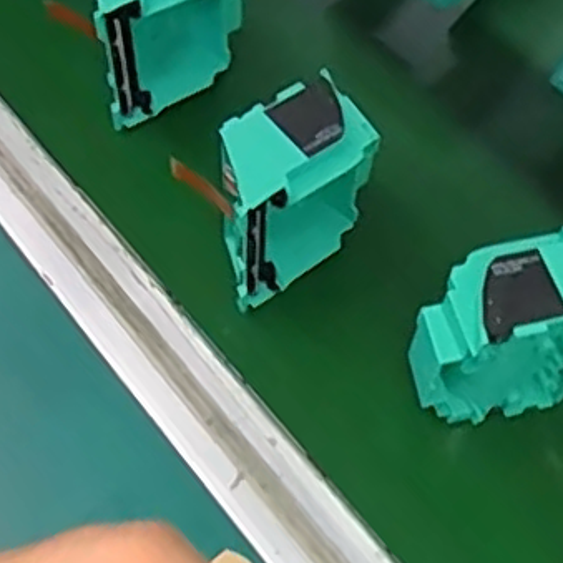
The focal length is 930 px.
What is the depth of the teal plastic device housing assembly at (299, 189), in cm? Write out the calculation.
Opposite edges: (325, 69), (242, 311)
True size ≈ 10.8 cm
Size in pixels = √((325 - 242)² + (311 - 69)²) = 256 px
Distance = focal length · true size / size in pixels = 930 · 10.8 / 256 = 39.2 cm
